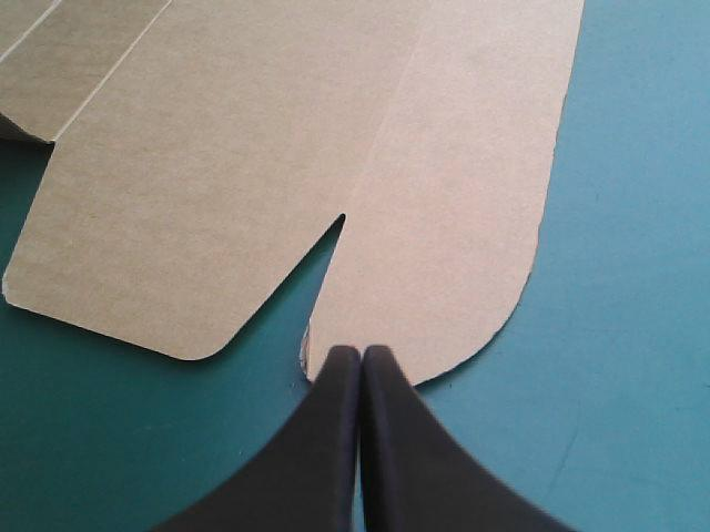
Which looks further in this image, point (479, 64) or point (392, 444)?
point (479, 64)

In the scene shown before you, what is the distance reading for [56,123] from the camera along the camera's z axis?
33.9 cm

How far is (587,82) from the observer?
34.5 cm

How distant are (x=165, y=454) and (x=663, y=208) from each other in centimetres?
27.2

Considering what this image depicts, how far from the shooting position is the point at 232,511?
0.203 ft

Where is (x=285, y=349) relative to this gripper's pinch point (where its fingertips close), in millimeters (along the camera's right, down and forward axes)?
(-33, 19, 134)

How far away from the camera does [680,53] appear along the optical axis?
0.35 meters

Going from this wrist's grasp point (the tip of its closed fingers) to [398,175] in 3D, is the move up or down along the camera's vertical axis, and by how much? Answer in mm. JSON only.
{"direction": "up", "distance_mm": 69}

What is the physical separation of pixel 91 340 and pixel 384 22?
0.27m

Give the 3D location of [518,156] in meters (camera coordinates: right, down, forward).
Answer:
(0.094, -0.048, 0.315)

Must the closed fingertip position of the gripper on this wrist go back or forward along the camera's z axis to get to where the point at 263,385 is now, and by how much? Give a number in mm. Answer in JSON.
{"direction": "forward", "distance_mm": 126}

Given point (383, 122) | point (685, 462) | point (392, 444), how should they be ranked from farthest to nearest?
point (383, 122) → point (685, 462) → point (392, 444)

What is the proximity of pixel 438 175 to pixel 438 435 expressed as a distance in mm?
236

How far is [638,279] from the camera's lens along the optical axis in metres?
0.27

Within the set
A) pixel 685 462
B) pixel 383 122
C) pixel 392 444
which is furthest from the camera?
pixel 383 122

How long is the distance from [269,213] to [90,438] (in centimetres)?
13.5

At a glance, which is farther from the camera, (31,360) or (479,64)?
(479,64)

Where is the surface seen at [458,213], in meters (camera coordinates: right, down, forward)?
(0.056, -0.014, 0.293)

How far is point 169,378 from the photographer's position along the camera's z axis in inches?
9.90

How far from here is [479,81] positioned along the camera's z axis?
0.35 metres

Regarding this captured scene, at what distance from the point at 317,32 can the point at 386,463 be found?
34.8 centimetres

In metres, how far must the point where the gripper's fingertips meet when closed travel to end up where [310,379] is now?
0.13

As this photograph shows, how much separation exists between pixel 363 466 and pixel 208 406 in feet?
0.52

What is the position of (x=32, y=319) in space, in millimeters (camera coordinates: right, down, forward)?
(-156, 39, 269)

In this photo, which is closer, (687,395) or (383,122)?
(687,395)

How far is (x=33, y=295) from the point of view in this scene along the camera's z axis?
0.28m

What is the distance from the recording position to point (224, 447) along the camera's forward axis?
0.23 meters
